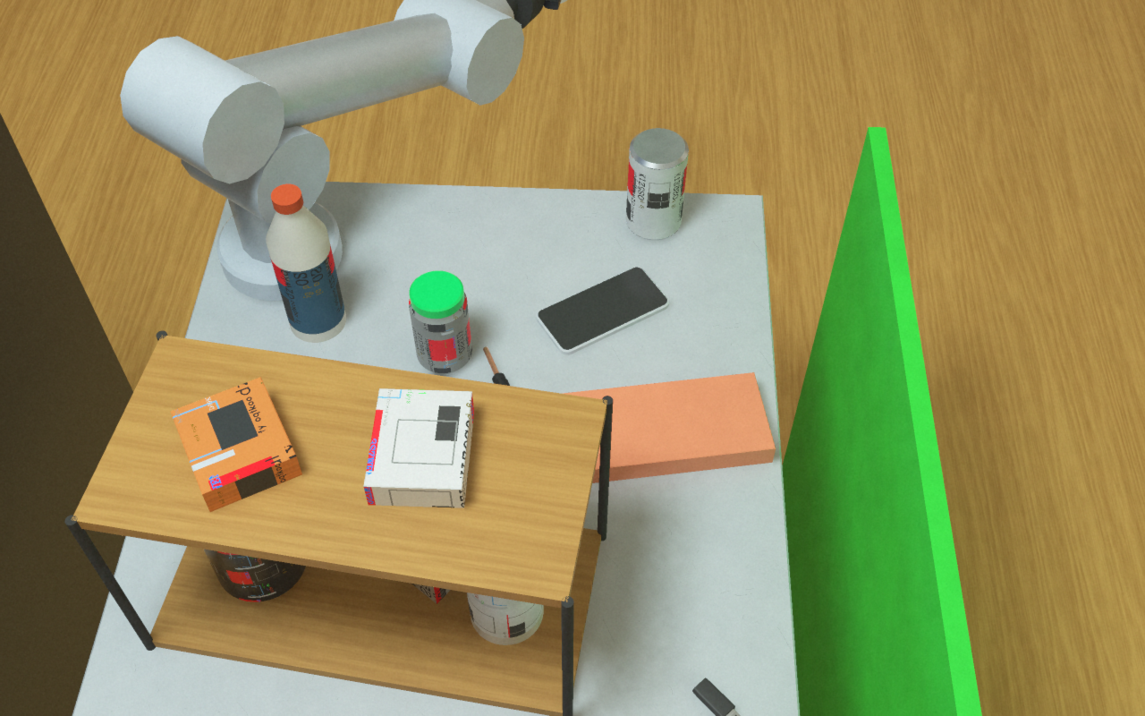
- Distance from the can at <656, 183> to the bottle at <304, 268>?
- 0.40 m
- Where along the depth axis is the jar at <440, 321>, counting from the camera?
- 1.26 m
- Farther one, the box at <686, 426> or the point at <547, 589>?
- the box at <686, 426>
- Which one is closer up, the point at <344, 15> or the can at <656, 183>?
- the can at <656, 183>
